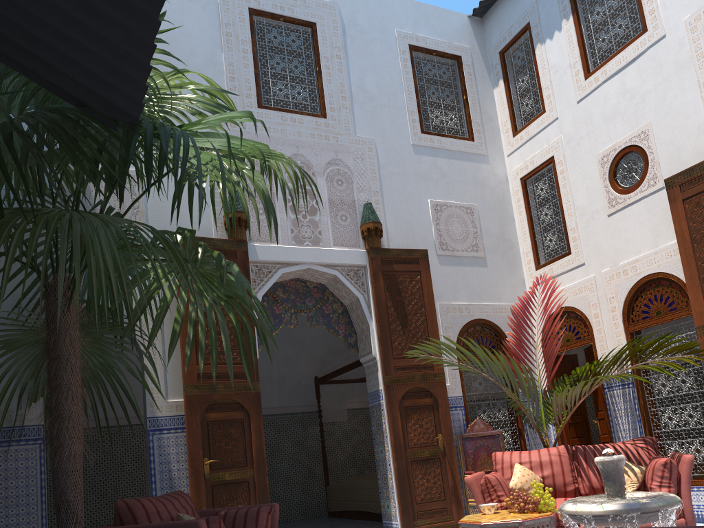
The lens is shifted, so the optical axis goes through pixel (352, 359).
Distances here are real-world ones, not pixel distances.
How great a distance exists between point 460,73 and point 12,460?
17.9 ft

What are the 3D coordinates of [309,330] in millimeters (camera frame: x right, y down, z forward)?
(-560, -382, 7979)

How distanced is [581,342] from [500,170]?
2.03m

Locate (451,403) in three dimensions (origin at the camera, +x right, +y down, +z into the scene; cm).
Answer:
(88, 40, 536)

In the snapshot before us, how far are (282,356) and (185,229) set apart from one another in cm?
471

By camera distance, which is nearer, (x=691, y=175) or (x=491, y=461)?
(x=691, y=175)

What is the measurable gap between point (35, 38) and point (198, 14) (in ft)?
11.1

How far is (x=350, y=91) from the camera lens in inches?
220

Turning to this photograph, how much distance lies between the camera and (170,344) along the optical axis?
3782 mm

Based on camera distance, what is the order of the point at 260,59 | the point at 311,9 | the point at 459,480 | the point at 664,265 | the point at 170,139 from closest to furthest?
the point at 170,139
the point at 664,265
the point at 459,480
the point at 311,9
the point at 260,59

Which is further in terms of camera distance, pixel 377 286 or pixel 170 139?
pixel 377 286

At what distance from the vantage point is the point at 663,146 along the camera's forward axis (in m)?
4.62

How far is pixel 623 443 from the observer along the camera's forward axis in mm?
4070

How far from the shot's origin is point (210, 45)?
16.6 ft

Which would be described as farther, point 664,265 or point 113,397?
point 113,397

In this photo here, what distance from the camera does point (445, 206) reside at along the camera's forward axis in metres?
5.78

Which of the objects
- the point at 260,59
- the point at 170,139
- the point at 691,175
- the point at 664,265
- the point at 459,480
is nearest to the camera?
the point at 170,139

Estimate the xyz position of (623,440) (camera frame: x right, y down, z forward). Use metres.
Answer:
(2.26, 0.68, 5.01)

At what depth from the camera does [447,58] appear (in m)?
6.24

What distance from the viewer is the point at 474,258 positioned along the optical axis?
19.1ft

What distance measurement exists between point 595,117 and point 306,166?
253 centimetres

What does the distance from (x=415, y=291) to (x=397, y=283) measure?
181 mm

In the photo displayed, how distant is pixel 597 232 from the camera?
17.1 ft
